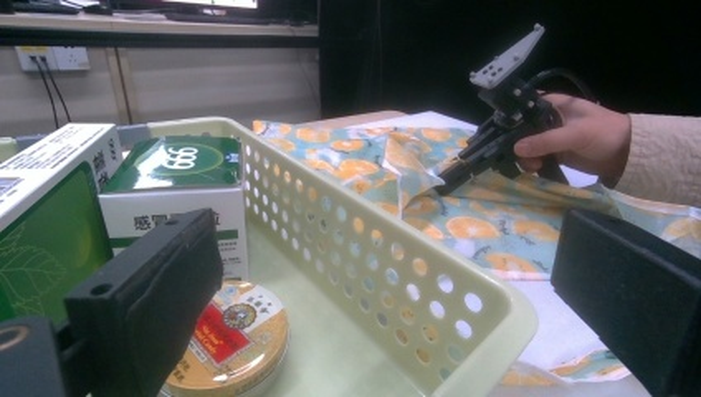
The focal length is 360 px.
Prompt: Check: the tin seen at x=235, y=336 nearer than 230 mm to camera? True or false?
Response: true

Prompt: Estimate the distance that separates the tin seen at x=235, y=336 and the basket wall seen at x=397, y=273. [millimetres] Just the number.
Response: 89

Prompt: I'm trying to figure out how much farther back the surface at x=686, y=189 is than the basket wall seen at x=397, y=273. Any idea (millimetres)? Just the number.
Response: 135

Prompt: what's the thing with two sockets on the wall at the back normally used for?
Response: plugging in electrical devices

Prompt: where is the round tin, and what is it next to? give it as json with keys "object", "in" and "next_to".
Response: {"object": "round tin", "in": "pale green basket", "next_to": "green and white box"}

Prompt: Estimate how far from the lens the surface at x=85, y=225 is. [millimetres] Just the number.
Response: 199

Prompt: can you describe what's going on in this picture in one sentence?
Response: a person's hand holds a black gripper tool against an orange-patterned cloth, beside a pale green basket holding a couple of boxes and a round tin.

